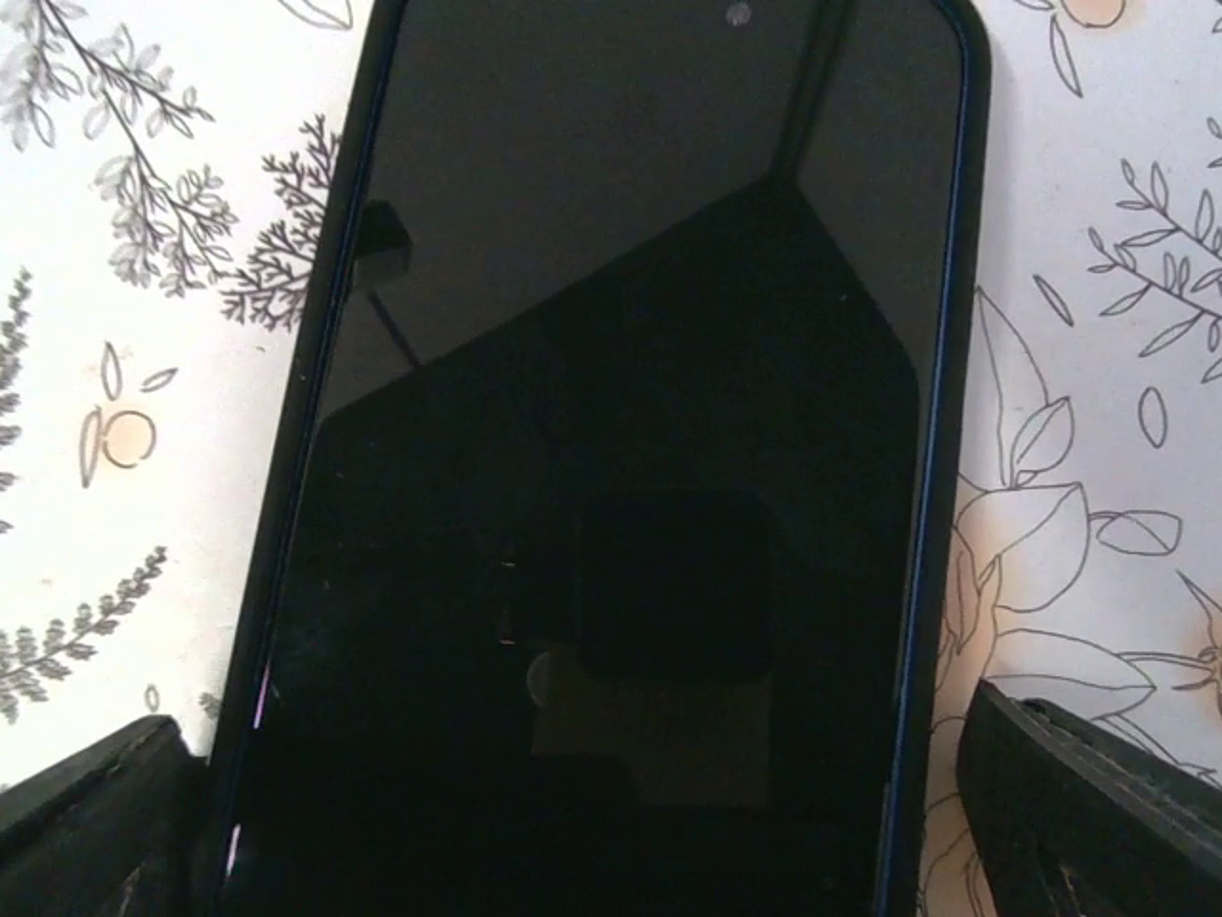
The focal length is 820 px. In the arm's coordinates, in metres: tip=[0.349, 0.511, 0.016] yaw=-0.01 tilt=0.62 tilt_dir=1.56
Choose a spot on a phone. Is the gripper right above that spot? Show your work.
Phone: pixel (579, 696)
Spot straight below the gripper: (596, 757)
Error right in the image ≈ -0.002 m
Error up in the image ≈ 0.007 m
Image right, in the arm's axes = (cos(yaw), sin(yaw)) = (cos(-0.01), sin(-0.01)) = (1.000, -0.010)
Image up, in the arm's axes = (-sin(yaw), cos(yaw)) = (0.010, 1.000)
Move = error right × image right + error up × image up = -0.002 × (1.000, -0.010) + 0.007 × (0.010, 1.000) = (-0.002, 0.007) m
Goal = tip + move = (0.349, 0.511) + (-0.002, 0.007) = (0.347, 0.518) m
Distance to move = √((-0.002)² + 0.007²) = 0.007 m
Lined up (within 0.02 m)? 0.007 < 0.02, so yes
